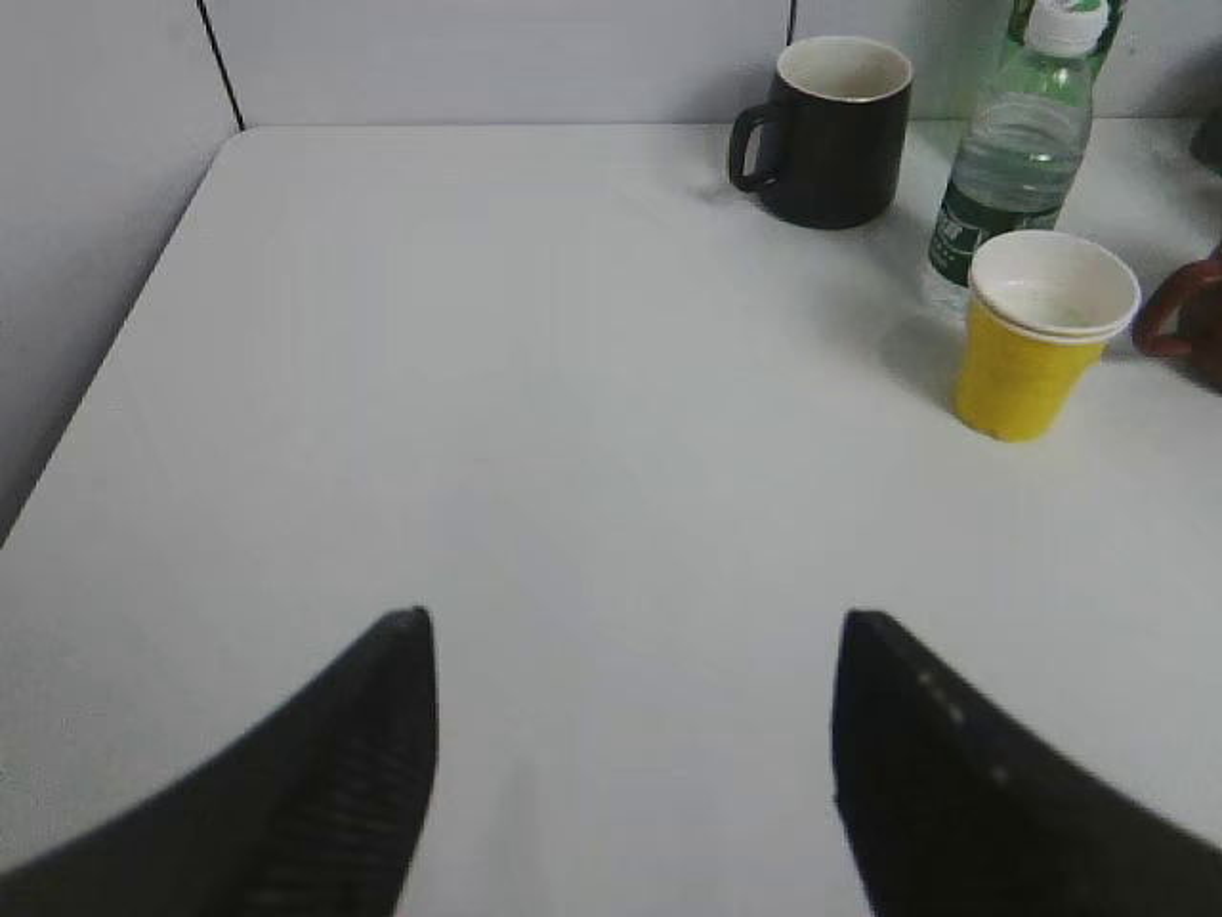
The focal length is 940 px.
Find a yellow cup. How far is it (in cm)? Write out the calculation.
Position in the image: (1041, 335)
Edge pixels: (1036, 437), (1062, 234)
Size in pixels = sqrt((1062 - 1036)**2 + (437 - 234)**2) = 205 px
Actual size ~ 9.7 cm
Depth = focal length * actual size / size in pixels = 940 * 9.7 / 205 = 44.5 cm
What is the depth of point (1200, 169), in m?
0.635
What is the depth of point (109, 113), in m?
0.553
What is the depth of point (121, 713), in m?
0.366
